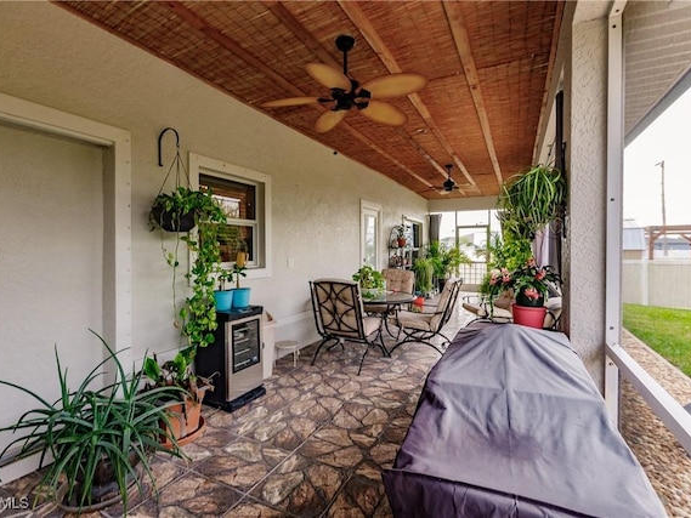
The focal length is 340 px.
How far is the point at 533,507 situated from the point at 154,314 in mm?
2742

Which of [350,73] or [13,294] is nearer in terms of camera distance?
[13,294]

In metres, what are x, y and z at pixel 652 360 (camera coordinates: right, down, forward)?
(1.32, 0.44, 1.50)

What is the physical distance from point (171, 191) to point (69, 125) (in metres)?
0.80

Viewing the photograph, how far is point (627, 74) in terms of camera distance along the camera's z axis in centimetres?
173

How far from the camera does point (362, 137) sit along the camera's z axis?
4.76 meters

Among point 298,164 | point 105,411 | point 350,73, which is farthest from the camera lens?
point 298,164

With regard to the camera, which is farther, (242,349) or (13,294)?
(242,349)

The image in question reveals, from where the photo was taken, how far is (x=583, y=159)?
182cm

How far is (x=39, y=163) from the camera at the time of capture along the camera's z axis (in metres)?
2.10

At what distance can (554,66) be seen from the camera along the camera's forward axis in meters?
2.87

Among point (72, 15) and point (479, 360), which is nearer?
point (479, 360)

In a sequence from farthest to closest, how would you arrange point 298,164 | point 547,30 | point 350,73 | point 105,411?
point 298,164 → point 350,73 → point 547,30 → point 105,411

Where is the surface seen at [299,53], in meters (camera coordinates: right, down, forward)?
(-0.38, -1.68, 2.75)

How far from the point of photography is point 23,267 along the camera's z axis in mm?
2026

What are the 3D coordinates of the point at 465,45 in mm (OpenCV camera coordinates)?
(924, -1655, 2647)

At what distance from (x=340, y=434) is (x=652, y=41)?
9.10 feet

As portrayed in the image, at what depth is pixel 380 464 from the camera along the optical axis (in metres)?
2.09

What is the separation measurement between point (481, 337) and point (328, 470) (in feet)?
4.14

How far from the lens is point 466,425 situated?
115 cm

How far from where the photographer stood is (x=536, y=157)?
5230mm

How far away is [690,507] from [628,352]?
0.64m

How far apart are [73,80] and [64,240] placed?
3.51 feet
